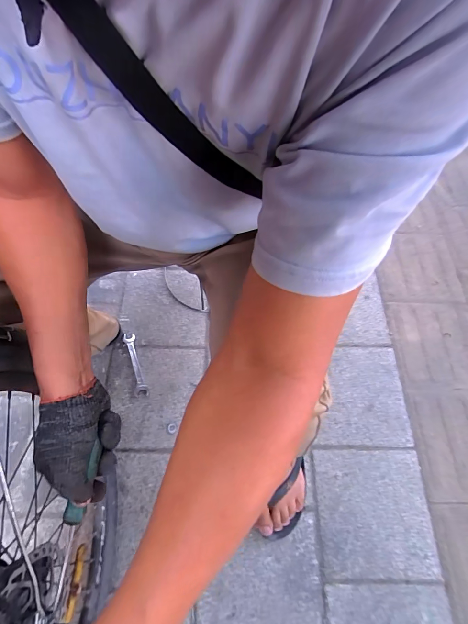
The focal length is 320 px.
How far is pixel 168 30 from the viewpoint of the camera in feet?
0.526

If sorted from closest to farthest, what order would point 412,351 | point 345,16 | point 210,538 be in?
point 345,16 < point 210,538 < point 412,351

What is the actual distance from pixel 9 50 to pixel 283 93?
165mm

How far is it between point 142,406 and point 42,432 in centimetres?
43.3

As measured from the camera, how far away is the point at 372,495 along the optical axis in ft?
2.331

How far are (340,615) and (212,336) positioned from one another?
0.650 metres

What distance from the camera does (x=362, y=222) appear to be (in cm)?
17.3

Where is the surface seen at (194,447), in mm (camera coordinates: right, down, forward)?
(-29, 98, 233)

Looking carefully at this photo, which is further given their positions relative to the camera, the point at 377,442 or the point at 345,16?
the point at 377,442

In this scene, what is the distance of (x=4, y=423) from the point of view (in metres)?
0.771

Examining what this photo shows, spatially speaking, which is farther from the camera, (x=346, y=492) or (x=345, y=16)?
(x=346, y=492)

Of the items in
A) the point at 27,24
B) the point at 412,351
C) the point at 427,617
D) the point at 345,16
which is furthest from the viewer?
the point at 412,351

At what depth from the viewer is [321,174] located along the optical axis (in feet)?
0.560

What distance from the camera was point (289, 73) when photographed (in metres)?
0.158

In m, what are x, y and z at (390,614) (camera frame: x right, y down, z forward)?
(0.304, 0.588, 0.626)

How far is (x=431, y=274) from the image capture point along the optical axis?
0.962 meters

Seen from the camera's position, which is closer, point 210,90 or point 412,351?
point 210,90

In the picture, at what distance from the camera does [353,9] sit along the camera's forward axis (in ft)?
0.444

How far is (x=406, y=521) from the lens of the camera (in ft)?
2.267

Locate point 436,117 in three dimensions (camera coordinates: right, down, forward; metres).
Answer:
(0.099, -0.095, 0.157)

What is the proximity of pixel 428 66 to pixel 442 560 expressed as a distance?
885 millimetres

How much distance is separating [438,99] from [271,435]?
0.210 m

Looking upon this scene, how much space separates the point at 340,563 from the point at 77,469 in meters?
0.606
